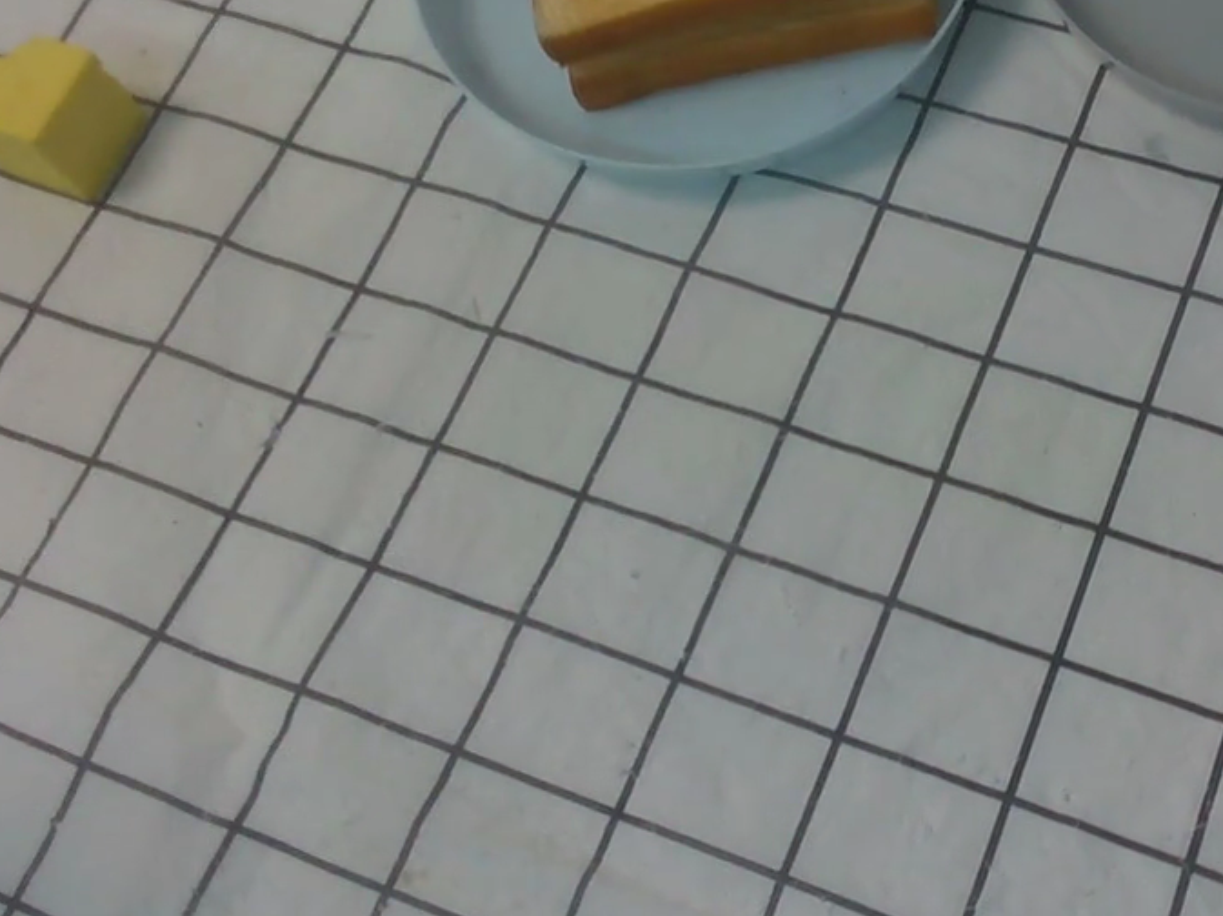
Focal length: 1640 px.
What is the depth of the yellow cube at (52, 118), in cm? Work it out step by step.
Physical size ≈ 4.7 cm
Edges: (2, 169), (102, 69)
Size in the image = sqrt((102 - 2)^2 + (169 - 69)^2) = 141 px
Depth = focal length * physical size / size in the image = 1640 * 4.7 / 141 = 54.7 cm
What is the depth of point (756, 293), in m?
0.50
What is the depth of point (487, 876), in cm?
43.7
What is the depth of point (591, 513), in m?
0.48
